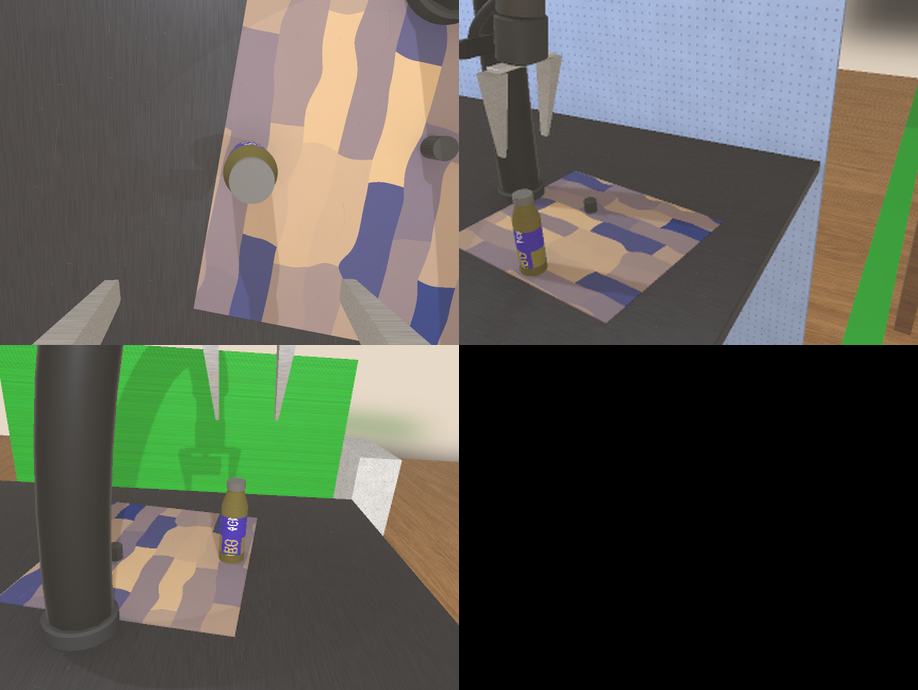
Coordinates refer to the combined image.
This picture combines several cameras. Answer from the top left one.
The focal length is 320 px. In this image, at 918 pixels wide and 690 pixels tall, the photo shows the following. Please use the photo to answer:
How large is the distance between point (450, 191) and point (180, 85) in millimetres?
308

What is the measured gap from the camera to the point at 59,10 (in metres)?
0.332

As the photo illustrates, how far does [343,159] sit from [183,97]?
184 mm

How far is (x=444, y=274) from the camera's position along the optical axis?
351 millimetres

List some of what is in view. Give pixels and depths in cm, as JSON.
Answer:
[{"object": "bottle", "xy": [251, 173], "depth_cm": 20.7}, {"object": "cap", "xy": [439, 147], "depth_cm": 31.1}]

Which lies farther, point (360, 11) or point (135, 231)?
point (135, 231)

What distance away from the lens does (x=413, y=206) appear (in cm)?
34.2

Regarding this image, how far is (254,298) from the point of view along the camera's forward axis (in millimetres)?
364

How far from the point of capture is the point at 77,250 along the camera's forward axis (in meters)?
0.368

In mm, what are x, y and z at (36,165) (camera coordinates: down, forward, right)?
(-8, 356, -218)

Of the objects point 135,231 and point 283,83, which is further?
point 135,231

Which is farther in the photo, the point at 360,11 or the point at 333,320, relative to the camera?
the point at 333,320

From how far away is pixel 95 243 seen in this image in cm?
36.6

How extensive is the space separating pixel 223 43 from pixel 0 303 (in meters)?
0.403

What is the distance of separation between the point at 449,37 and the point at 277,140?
196mm

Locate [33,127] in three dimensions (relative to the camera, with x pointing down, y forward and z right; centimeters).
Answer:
(-4.9, 35.0, -21.7)

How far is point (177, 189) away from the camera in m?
0.353

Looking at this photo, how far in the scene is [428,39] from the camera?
0.319m
